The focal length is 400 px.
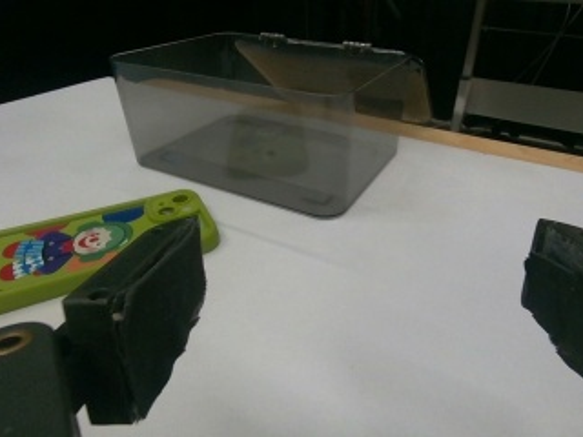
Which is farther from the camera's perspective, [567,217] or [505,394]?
[567,217]

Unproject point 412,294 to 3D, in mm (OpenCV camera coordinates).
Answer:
(75, 47, 239)

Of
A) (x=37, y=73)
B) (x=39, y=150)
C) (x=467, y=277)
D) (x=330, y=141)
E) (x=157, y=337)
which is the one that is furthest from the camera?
(x=37, y=73)

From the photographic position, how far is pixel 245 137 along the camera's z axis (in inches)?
12.03

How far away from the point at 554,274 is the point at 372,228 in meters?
0.217

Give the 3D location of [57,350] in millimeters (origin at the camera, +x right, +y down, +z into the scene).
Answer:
(-34, 19, 60)

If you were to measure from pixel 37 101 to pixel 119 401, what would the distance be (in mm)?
635

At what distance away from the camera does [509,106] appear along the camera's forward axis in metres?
1.539

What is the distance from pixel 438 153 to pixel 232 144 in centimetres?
21.9

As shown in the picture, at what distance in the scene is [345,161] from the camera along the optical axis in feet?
0.933

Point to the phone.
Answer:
[75, 250]

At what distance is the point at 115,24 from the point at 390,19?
3.492 ft

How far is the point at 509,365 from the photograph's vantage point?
0.193 meters

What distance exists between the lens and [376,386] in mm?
188

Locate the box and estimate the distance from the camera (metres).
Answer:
[270, 122], 0.286 metres

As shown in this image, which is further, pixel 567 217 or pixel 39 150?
pixel 39 150

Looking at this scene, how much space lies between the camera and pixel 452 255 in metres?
0.267

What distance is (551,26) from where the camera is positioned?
4.754 ft

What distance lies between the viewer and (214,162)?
13.29 inches
